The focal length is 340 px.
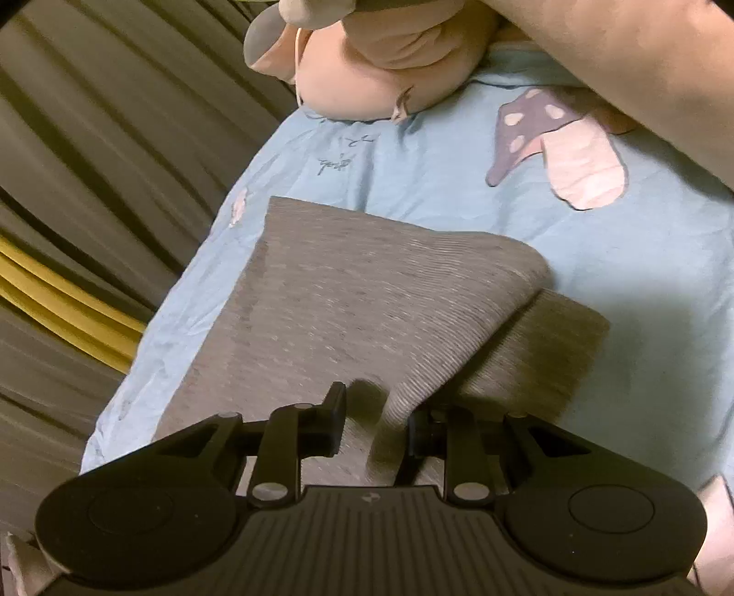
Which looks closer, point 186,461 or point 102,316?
point 186,461

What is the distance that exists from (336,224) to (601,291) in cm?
15.6

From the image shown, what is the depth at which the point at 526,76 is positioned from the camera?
0.209 m

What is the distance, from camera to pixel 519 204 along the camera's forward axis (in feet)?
0.597

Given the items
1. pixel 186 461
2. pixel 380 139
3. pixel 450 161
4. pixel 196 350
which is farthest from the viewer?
pixel 196 350

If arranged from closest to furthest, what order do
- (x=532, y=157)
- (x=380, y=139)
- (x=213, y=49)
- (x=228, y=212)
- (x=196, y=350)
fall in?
(x=532, y=157), (x=380, y=139), (x=196, y=350), (x=228, y=212), (x=213, y=49)

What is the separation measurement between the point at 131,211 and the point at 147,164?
0.532 ft

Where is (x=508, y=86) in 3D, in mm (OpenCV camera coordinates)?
(115, -193, 223)

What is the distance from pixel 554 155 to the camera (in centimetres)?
17.7

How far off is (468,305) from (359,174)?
7.68 inches

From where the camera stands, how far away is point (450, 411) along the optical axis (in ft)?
0.306

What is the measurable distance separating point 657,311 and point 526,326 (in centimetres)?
7.3

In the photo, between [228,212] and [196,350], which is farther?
[228,212]

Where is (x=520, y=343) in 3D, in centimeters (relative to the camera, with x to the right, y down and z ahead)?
(6.2, 1.2, 13.2)

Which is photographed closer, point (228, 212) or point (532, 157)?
point (532, 157)

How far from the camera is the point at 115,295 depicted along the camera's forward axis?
0.930 m

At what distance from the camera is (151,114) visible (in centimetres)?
77.1

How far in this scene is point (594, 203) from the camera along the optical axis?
0.504 feet

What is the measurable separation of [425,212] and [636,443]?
19.0 cm

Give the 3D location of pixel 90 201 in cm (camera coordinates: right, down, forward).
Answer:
(-90.6, -36.3, 77.0)

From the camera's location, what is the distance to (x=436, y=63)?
0.731ft

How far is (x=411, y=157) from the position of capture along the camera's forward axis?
0.827 ft

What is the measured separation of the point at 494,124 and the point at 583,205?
107 millimetres
